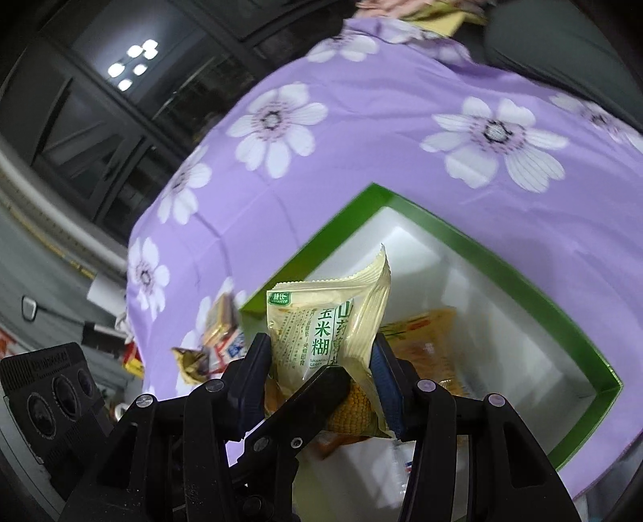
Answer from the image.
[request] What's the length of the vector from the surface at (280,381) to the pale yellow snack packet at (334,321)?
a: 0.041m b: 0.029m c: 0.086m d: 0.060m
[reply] a
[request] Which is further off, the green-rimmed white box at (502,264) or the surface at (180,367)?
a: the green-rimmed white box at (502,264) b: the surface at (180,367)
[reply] b
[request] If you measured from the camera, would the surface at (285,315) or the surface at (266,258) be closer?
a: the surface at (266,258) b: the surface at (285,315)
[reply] b
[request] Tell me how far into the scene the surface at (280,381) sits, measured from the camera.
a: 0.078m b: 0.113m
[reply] b
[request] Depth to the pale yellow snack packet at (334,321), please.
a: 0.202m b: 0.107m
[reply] b
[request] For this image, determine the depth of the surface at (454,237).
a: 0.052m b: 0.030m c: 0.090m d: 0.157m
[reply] d
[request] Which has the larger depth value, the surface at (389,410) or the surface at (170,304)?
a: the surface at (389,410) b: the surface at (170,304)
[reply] b
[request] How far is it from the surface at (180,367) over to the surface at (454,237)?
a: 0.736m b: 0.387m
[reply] b
